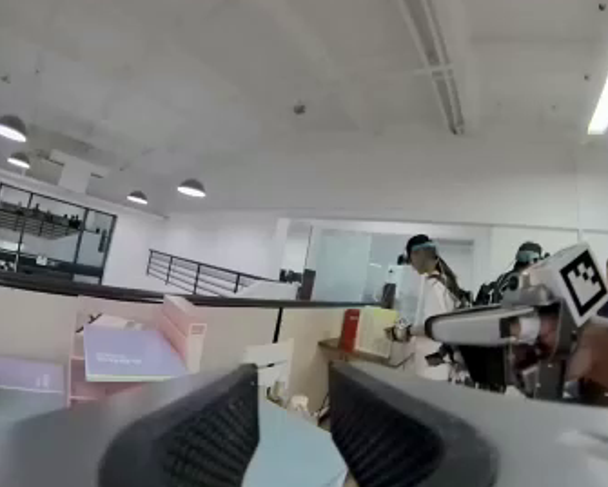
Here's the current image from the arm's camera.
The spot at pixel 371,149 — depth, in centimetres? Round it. The z-distance from the camera to the spot at pixel 371,149 is 410 centimetres.
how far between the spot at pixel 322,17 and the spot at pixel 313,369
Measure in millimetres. The distance from the spot at pixel 322,17 to the spot at pixel 313,369 is 3250 millimetres.
